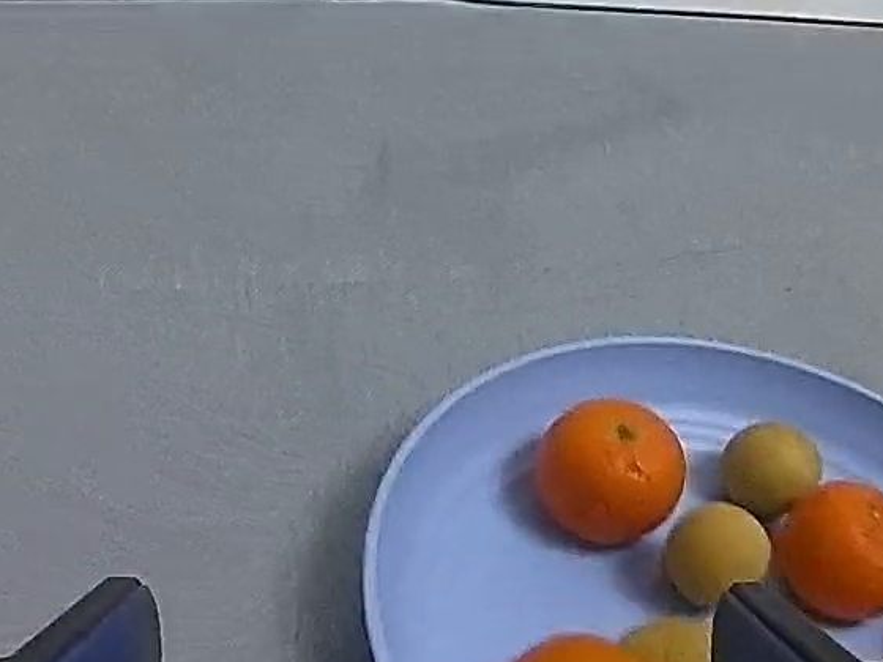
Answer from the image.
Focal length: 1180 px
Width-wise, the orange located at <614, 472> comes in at 37 millimetres.
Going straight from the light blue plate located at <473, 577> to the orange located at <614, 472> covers 43 millimetres.
